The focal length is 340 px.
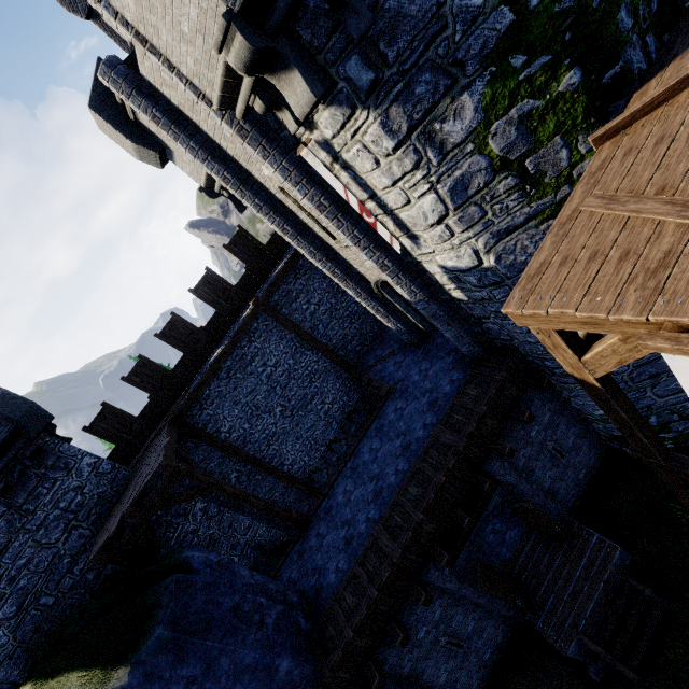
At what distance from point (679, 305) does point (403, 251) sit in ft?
18.2

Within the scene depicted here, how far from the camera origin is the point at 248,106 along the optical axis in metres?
5.85

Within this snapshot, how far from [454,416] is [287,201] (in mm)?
7242

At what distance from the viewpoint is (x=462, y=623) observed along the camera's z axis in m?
9.41

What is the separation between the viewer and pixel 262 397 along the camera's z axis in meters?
13.4

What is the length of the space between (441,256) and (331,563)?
28.0 ft

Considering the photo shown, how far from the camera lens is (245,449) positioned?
529 inches

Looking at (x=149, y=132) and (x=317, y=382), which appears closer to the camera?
(x=149, y=132)

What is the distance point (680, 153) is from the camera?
12.0 feet

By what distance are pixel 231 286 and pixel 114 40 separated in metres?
11.5

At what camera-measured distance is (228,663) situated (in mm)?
7562

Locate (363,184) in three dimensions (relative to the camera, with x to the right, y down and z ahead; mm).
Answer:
(359, -3044, 6559)

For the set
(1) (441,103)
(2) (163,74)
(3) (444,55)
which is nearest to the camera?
(3) (444,55)

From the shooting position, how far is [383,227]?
274 inches

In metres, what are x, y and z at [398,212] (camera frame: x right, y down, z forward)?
(1.05, -2.56, 6.68)

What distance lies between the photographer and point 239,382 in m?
13.0

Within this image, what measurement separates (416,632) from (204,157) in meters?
13.2

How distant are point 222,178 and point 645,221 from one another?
8.95 meters

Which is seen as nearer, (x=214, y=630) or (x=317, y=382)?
(x=214, y=630)

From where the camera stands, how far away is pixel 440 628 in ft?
29.8

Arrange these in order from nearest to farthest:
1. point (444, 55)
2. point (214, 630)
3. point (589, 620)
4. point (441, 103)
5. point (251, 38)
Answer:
point (251, 38), point (444, 55), point (441, 103), point (214, 630), point (589, 620)

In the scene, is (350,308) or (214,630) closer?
(214,630)

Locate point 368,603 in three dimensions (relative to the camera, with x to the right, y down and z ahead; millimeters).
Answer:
(558, 5966, 7938)
